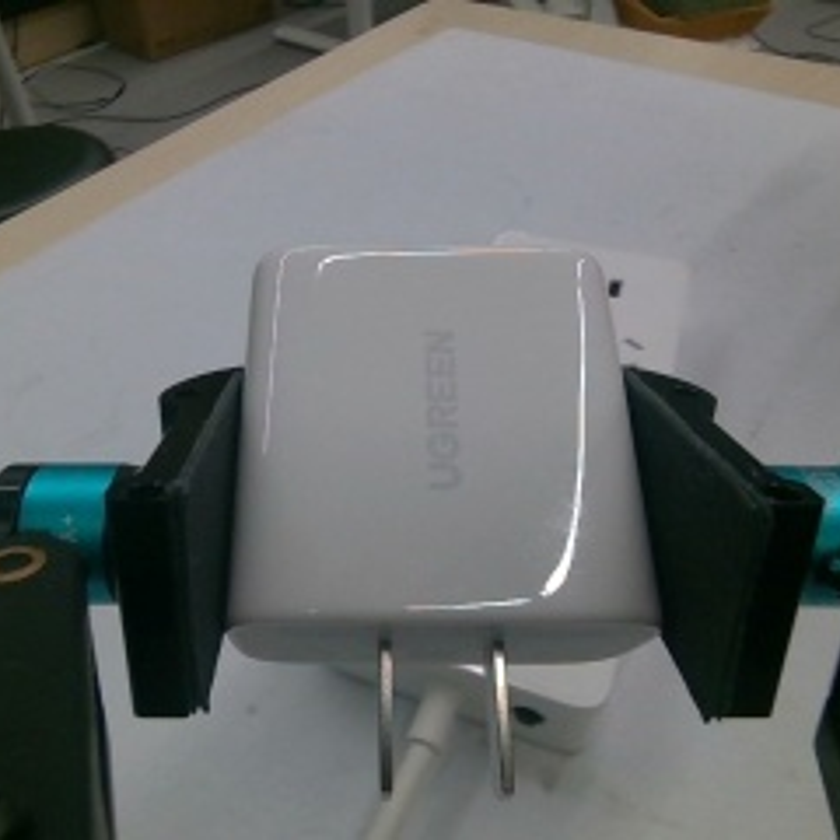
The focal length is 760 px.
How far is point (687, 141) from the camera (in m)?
0.489
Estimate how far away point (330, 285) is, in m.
0.116
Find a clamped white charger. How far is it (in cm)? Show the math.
Pixel: (446, 540)
Edges: (239, 521), (642, 521)
Size in pixels = 642 − 239 = 403 px
True size ≈ 5.0 cm
Distance from the camera = focal length × true size ÷ size in pixels = 760 × 5.0 ÷ 403 = 9.4 cm
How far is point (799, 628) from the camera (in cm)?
23.7
